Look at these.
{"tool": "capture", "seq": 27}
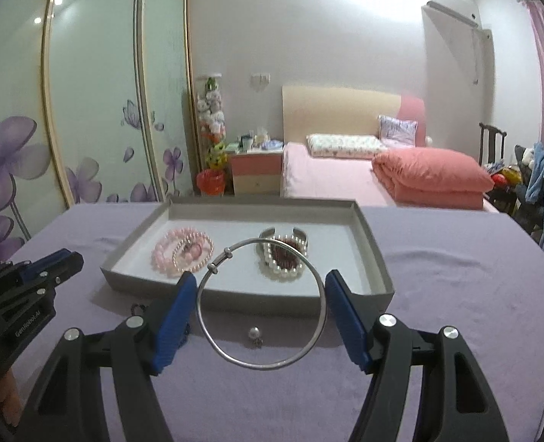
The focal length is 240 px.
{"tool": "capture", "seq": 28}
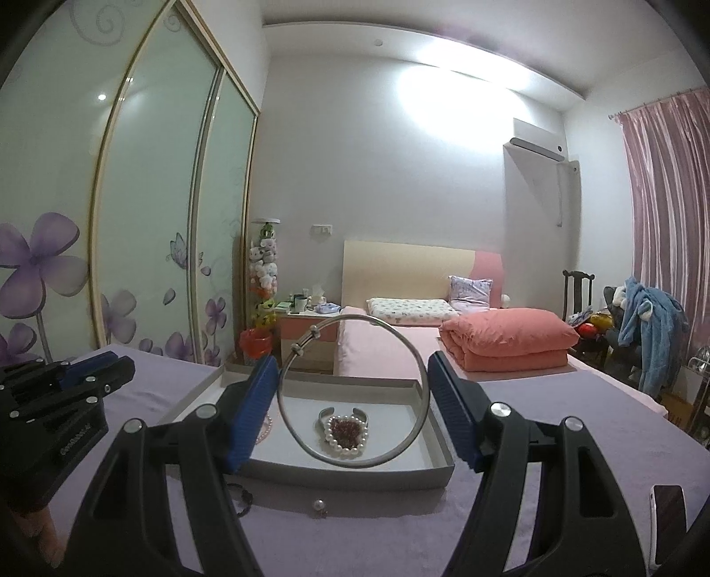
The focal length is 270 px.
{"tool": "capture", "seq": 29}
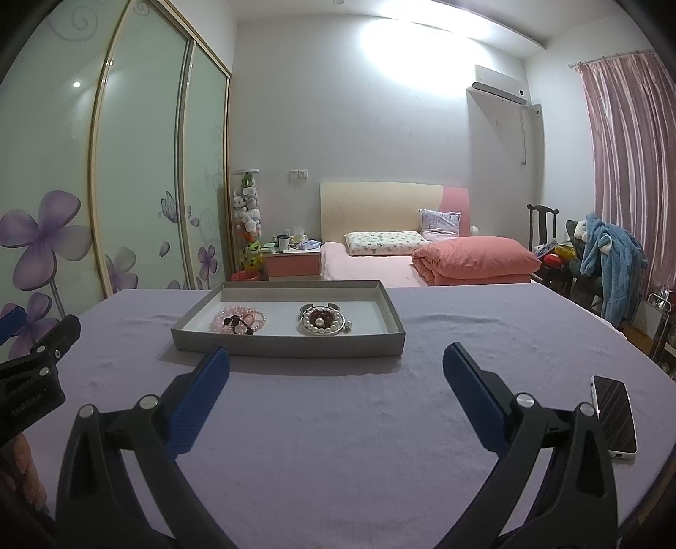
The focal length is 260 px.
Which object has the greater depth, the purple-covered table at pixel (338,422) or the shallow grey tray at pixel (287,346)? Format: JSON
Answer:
{"answer": "shallow grey tray"}
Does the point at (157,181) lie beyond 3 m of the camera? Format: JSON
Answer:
{"answer": false}
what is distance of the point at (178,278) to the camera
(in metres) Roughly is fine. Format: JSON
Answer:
{"answer_m": 1.5}
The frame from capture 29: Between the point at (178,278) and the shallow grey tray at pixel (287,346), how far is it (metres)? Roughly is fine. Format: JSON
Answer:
{"answer_m": 1.5}
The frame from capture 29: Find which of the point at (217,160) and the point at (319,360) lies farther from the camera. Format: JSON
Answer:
{"answer": "point at (217,160)"}
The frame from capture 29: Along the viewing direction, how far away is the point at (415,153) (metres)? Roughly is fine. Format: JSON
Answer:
{"answer_m": 2.2}
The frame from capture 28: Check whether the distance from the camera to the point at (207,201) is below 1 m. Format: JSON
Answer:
{"answer": false}
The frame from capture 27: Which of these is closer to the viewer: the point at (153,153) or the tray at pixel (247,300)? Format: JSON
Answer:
{"answer": "tray at pixel (247,300)"}
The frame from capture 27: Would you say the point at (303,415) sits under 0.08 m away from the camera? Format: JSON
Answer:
{"answer": false}
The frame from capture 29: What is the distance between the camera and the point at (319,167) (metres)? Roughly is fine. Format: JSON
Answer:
{"answer_m": 2.2}
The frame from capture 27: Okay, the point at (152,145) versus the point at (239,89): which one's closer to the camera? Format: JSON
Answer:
{"answer": "point at (152,145)"}
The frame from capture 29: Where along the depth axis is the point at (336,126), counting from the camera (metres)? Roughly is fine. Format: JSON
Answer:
{"answer_m": 2.1}
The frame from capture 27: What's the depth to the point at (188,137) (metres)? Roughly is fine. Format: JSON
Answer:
{"answer_m": 2.0}
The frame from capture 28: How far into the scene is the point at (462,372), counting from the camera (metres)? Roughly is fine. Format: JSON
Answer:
{"answer_m": 1.2}
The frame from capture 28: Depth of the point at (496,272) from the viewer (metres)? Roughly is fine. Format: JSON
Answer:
{"answer_m": 2.3}
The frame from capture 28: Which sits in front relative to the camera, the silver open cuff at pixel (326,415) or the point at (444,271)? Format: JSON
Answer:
{"answer": "silver open cuff at pixel (326,415)"}
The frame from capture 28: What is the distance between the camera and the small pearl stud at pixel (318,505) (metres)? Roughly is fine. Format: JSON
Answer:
{"answer_m": 0.2}
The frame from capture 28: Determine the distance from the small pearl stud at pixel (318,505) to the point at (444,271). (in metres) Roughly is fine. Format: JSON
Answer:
{"answer_m": 2.2}
